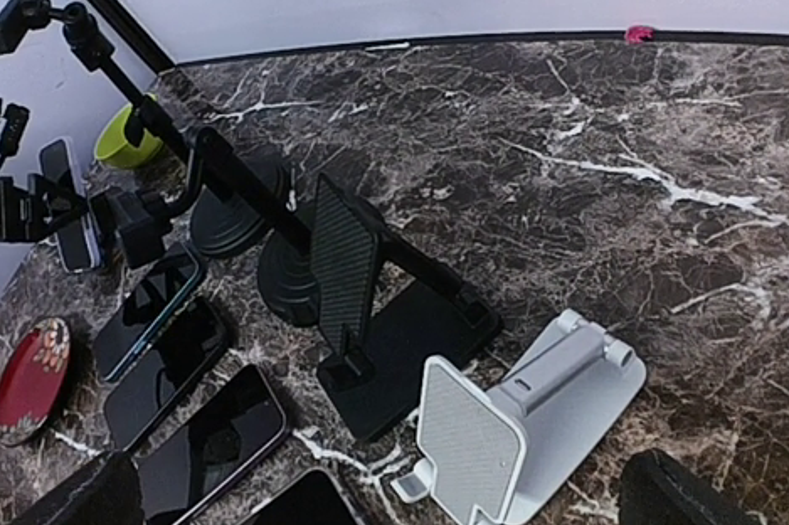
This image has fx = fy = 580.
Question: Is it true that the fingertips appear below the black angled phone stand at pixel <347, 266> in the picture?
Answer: Yes

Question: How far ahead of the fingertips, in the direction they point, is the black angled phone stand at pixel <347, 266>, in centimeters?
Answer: About 18 cm

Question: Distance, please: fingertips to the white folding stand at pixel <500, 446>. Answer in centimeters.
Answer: About 14 cm

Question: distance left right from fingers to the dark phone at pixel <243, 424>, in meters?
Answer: Left 0.09 m

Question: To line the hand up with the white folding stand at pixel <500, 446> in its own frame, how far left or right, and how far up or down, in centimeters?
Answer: Right 5 cm, then down 10 cm

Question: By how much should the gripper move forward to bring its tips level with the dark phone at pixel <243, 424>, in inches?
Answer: About 8 in

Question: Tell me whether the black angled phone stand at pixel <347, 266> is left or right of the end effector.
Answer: Left

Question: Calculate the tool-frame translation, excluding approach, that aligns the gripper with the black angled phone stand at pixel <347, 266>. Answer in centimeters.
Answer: Left 2 cm, then down 6 cm

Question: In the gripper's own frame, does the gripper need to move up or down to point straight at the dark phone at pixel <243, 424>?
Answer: Down

